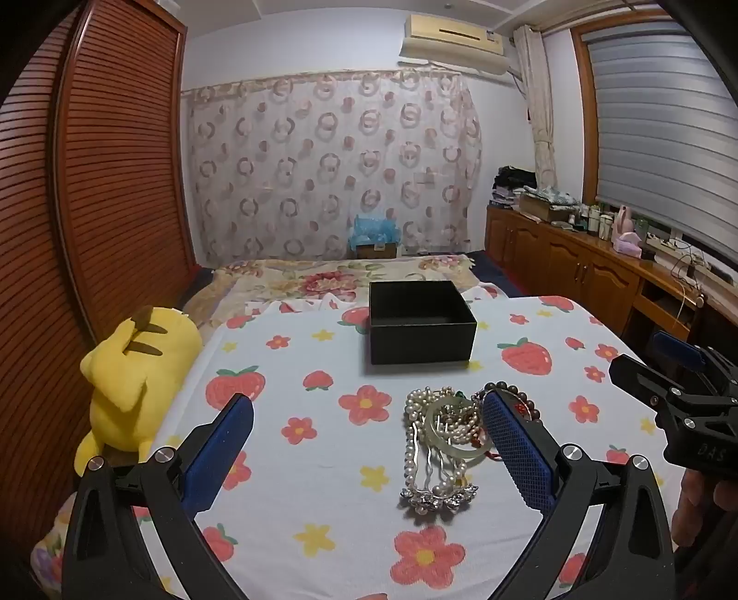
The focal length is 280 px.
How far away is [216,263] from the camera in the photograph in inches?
83.42

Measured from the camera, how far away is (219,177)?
1782mm

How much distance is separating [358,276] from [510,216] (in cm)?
136.5

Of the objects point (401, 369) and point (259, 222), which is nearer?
point (401, 369)

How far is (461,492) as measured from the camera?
0.187 m

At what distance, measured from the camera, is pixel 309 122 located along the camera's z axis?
1712 millimetres

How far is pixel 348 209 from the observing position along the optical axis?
2085 millimetres

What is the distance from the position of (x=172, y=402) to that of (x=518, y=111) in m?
2.820

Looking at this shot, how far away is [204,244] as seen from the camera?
2023 millimetres

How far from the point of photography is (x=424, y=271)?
138.9 cm

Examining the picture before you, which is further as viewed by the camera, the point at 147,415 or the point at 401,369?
the point at 147,415

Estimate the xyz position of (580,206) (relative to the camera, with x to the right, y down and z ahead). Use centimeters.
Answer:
(143.2, -72.6, 141.9)

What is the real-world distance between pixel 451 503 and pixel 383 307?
311 millimetres

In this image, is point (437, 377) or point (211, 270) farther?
point (211, 270)

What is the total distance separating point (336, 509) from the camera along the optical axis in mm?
187

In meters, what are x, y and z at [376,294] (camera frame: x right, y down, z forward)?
(0.012, -0.029, 0.433)

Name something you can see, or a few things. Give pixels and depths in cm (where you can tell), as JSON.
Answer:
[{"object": "yellow plush toy", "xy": [134, 383], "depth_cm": 38.9}, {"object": "silver hair comb", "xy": [438, 496], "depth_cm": 18.1}, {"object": "pale jade bangle", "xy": [455, 429]}, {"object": "floral blanket", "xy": [342, 277], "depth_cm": 133.9}, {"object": "strawberry-print bedspread", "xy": [323, 462], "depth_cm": 22.9}, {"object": "wooden wardrobe", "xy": [92, 185]}]

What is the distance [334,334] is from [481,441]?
9.97 inches
